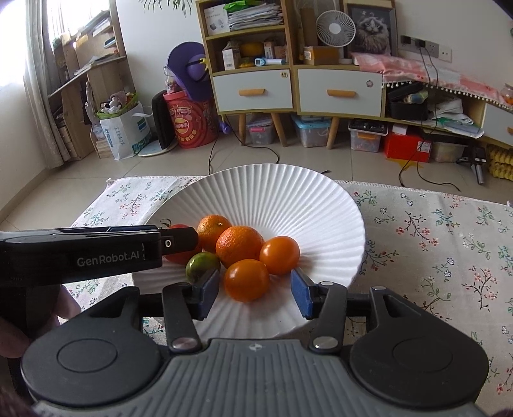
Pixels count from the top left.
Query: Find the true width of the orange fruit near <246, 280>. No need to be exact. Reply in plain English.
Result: About 3 centimetres across.
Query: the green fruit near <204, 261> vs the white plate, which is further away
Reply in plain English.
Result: The white plate is further.
